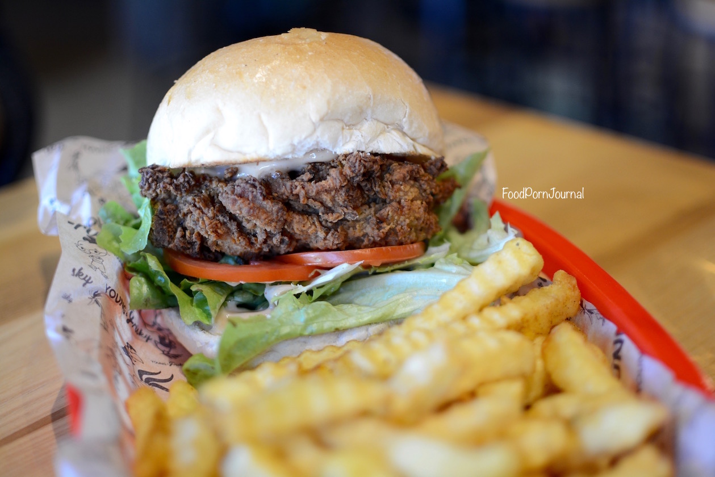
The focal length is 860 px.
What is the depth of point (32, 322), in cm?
33.2
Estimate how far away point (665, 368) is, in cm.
24.5
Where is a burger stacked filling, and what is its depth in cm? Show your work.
Location: (296, 206)
Endpoints: (152, 218), (450, 195)
Size in pixels = sqrt((450 - 152)**2 + (218 - 195)**2) = 299 px
Real size ~ 10.4 cm
Distance = focal length * real size / size in pixels = 860 * 10.4 / 299 = 29.9 cm
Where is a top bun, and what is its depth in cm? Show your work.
Location: (295, 103)
Endpoints: (155, 116), (427, 94)
Size in pixels = sqrt((427 - 155)**2 + (116 - 94)**2) = 273 px
Real size ~ 9.3 cm
Distance = focal length * real size / size in pixels = 860 * 9.3 / 273 = 29.3 cm
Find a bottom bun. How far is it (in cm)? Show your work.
Location: (272, 353)
Endpoints: (163, 323), (399, 321)
Size in pixels = sqrt((399 - 163)**2 + (323 - 321)**2) = 236 px
Real size ~ 8.0 cm
Distance = focal length * real size / size in pixels = 860 * 8.0 / 236 = 29.2 cm
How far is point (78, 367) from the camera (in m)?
0.244
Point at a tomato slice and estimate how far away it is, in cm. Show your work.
Location: (239, 271)
Endpoints: (166, 262), (317, 275)
Size in pixels = sqrt((317 - 166)**2 + (275 - 262)**2) = 152 px
Real size ~ 5.3 cm
Distance = focal length * real size / size in pixels = 860 * 5.3 / 152 = 30.0 cm
